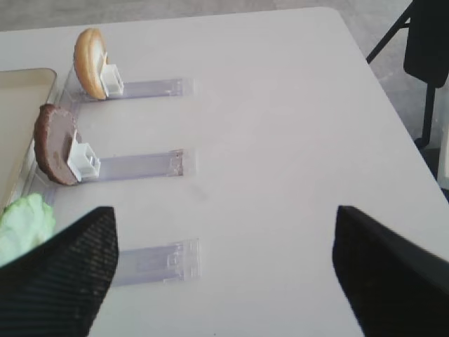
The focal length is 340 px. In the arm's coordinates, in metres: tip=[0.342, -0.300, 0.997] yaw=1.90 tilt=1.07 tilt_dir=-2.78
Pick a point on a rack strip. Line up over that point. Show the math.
Rack strip: pixel (158, 262)
Spot straight below the gripper: below the image
Gap right in the image: about -0.079 m
Gap up in the image: about 0.080 m
Image right, in the arm's axes = (cos(yaw), sin(yaw)) = (cos(1.90), sin(1.90)) = (-0.323, 0.946)
Image up, in the arm's axes = (-sin(yaw), cos(yaw)) = (-0.946, -0.323)
Move = gap right * image right + gap up * image up = -0.079 * (-0.323, 0.946) + 0.080 * (-0.946, -0.323) = (-0.050, -0.101) m
New position = tip + move = (0.342, -0.300) + (-0.050, -0.101) = (0.292, -0.401) m
Length of the move = sqrt((-0.050)^2 + (-0.101)^2) = 0.113 m
Lined up before the move (within 0.02 m)? 0.113 >= 0.02, so no
